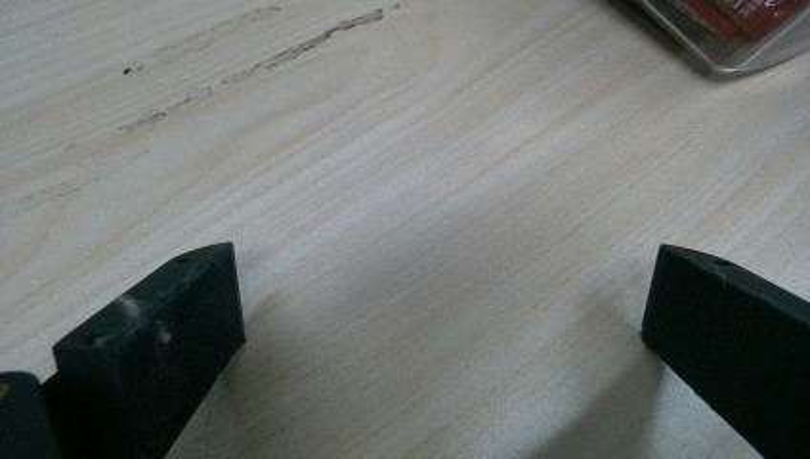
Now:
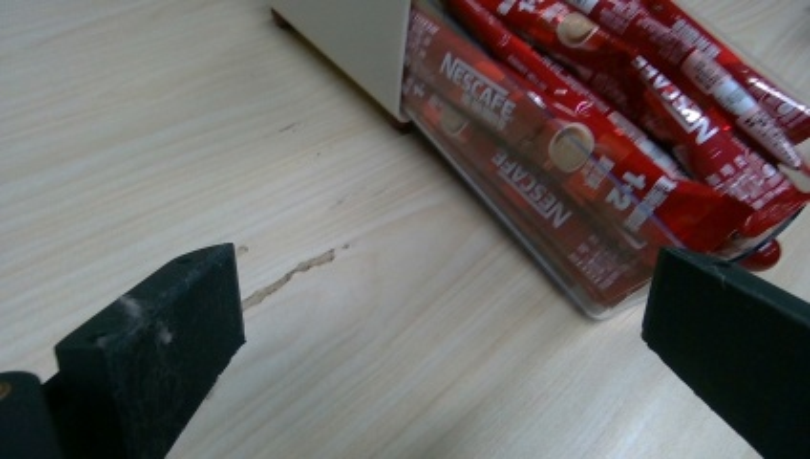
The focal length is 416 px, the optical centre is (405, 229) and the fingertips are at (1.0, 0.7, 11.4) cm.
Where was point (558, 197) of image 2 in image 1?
out of view
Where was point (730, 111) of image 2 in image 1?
out of view
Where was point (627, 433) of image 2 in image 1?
[763, 204]
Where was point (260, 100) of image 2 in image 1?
out of view
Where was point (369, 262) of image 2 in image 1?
[425, 22]
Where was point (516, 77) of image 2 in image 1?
out of view
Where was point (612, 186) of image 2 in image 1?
out of view
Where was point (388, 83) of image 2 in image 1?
out of view
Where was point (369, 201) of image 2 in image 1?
out of view
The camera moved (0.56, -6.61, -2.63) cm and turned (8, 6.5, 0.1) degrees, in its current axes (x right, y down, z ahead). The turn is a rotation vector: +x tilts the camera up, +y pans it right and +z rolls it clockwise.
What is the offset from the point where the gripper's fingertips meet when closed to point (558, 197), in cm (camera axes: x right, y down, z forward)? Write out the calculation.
Match in image 1: out of view, so can't triangulate
Depth ~ 16.1 cm
Right of the camera = (x - centre x) * depth / focal length = (558 - 405) * 16.1 / 416 = 5.9 cm
Down from the camera = (y - centre y) * depth / focal length = (197 - 229) * 16.1 / 416 = -1.2 cm
Offset = (right, down, depth) - fingertips = (5.9, -1.2, 16.1) - (1.0, 0.7, 11.4) = (4.9, -1.9, 4.7) cm
Is that point where the fingertips would close? no
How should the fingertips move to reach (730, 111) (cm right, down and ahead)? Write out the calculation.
Match in image 1: out of view, so can't triangulate
Depth ~ 15.4 cm
Right of the camera ~ 12.2 cm
Down from the camera ~ -4.4 cm
Offset = (right, down, depth) - fingertips = (12.2, -4.4, 15.4) - (1.0, 0.7, 11.4) = (11.2, -5.1, 4.0) cm
Is that point where the fingertips would close? no
